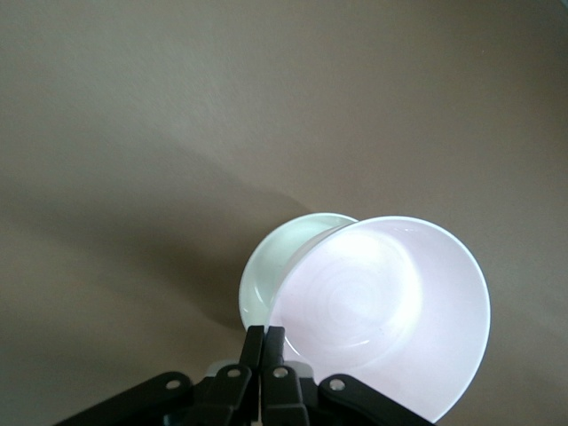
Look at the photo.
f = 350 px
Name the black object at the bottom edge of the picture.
It is a gripper with black fingers.
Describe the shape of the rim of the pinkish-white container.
Its rim is round.
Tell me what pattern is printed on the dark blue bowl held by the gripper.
The bowl at the gripper is a plain pinkish white, not dark blue, and it has no visible printed pattern.
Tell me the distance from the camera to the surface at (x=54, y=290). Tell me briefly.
The surface at (x=54, y=290) is at a depth of 25.3 cm.
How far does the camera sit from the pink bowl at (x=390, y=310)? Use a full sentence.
The range from the camera to the pink bowl at (x=390, y=310) is 21.2 cm.
